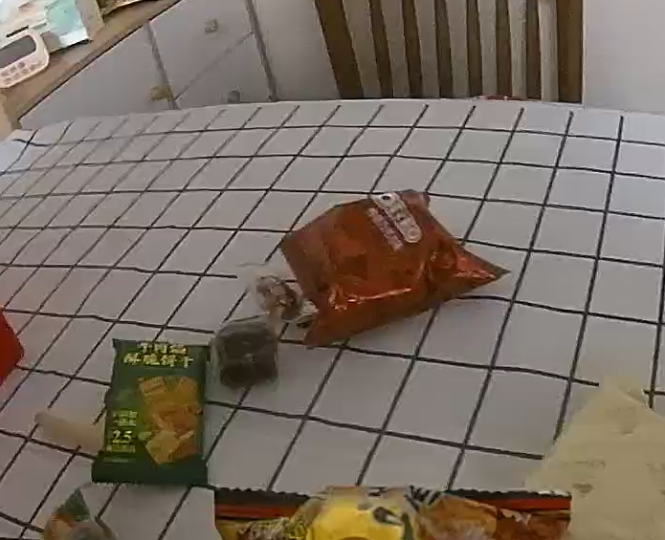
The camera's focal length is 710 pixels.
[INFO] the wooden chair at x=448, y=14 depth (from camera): 43.7 in
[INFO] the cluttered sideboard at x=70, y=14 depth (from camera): 34.9 in
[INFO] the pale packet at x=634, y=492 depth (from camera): 9.2 in
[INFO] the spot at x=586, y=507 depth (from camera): 9.2 in
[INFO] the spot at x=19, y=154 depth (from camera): 27.6 in
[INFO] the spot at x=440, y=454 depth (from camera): 11.6 in
